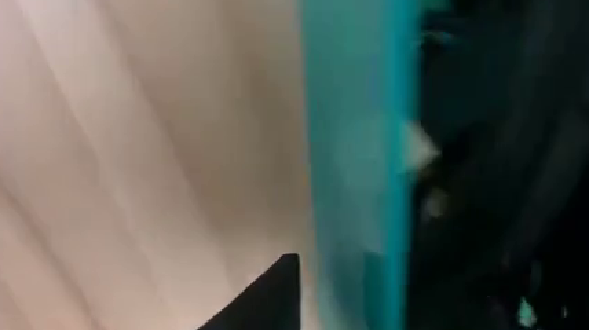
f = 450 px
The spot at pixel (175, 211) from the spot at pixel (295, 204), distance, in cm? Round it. 3
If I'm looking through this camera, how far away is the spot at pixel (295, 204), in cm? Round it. 13
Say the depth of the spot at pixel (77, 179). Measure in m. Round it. 0.12
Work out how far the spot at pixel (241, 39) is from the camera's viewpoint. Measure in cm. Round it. 12
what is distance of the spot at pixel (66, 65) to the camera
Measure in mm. 114
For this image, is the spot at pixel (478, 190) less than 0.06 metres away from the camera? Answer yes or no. no
